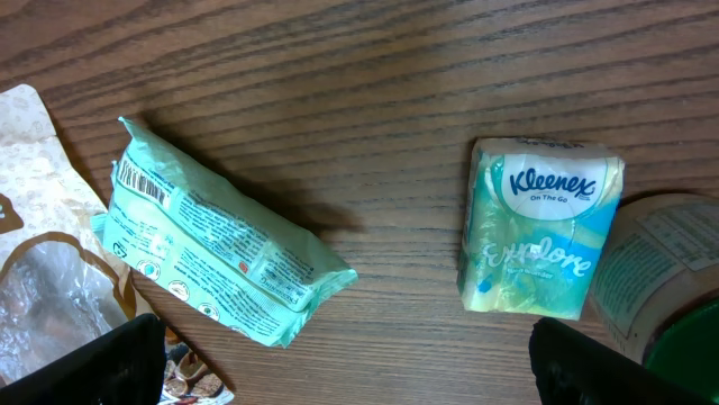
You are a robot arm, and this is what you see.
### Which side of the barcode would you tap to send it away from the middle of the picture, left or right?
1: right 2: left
1: right

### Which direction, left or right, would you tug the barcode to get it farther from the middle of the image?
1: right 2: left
2: left

